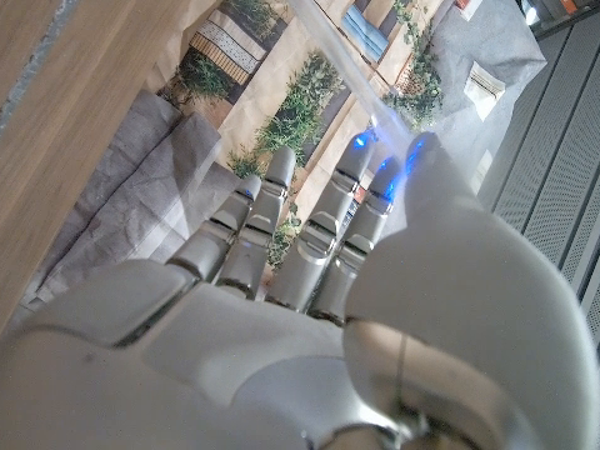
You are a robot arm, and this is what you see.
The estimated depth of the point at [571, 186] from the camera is 127 centimetres.
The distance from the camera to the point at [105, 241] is 53 centimetres.
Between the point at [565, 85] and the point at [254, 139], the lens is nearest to the point at [254, 139].
